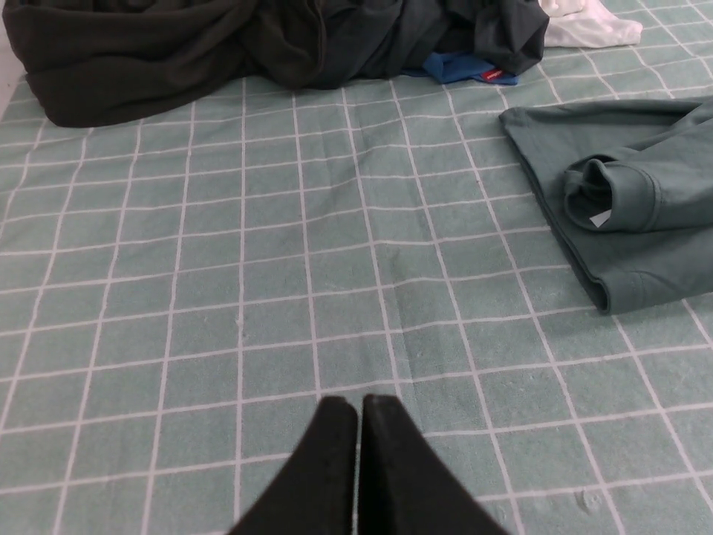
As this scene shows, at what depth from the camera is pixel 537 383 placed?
40.0 cm

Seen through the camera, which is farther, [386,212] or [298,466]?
[386,212]

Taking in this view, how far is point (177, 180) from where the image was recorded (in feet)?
1.850

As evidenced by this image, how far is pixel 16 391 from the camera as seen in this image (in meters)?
0.419

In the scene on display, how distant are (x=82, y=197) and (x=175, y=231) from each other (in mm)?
99

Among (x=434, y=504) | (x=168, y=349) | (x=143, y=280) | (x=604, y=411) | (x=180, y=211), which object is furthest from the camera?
(x=180, y=211)

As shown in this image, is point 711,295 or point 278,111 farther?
point 278,111

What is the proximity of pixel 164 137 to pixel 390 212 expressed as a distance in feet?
0.771

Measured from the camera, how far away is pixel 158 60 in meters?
0.617

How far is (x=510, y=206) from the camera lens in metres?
0.513

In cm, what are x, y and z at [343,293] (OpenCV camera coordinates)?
(-0.9, 1.8, 46.1)

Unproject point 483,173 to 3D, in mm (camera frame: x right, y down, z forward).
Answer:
(102, -76, 546)

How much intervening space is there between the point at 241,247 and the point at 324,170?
0.109 meters

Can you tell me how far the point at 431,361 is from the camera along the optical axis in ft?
1.361

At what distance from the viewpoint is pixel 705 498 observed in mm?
345

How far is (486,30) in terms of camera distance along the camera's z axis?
2.000 feet

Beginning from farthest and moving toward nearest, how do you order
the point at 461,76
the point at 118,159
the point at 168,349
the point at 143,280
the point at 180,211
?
1. the point at 461,76
2. the point at 118,159
3. the point at 180,211
4. the point at 143,280
5. the point at 168,349

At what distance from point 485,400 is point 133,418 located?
209mm

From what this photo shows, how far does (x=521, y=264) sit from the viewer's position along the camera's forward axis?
0.469 metres

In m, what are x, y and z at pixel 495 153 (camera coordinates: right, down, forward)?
(0.115, -0.095, 0.562)

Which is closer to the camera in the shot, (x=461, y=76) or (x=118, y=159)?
(x=118, y=159)

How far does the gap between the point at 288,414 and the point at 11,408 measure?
172mm

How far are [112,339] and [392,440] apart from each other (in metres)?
0.386
